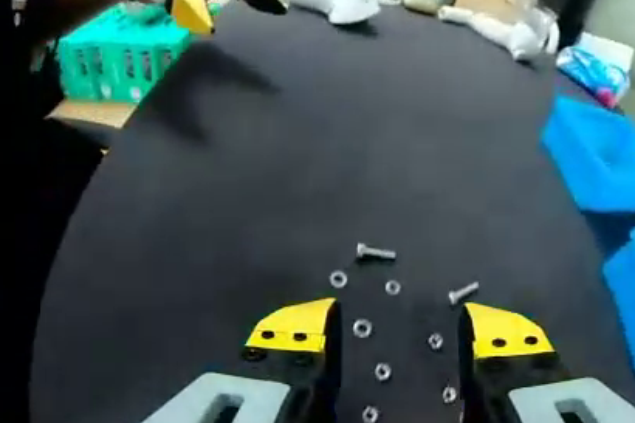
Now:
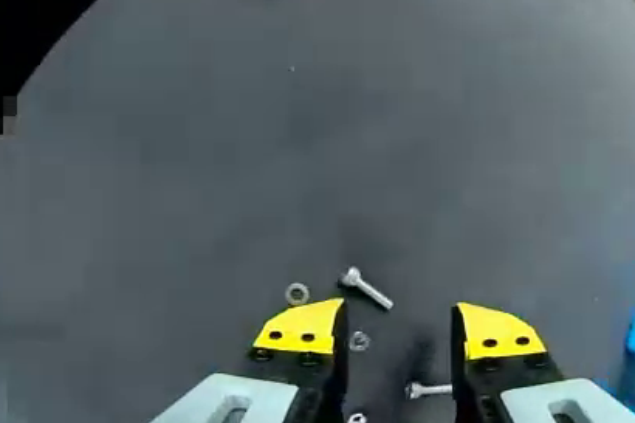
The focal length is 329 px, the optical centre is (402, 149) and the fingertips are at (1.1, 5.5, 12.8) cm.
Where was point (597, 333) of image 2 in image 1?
[552, 225]
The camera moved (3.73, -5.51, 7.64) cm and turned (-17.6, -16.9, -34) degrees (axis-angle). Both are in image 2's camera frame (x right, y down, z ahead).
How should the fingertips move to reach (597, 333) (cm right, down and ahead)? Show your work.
Match in image 1: (552, 225)
Lens distortion: too large to triangulate
Depth by eye ~ 16.3 cm
Right of the camera ~ 12.8 cm
Down from the camera ~ 12.1 cm
Offset = (right, down, depth) - fingertips = (12.8, 12.1, 16.3) - (1.1, 5.5, 12.8) = (11.7, 6.6, 3.5) cm
Between the fingers? no
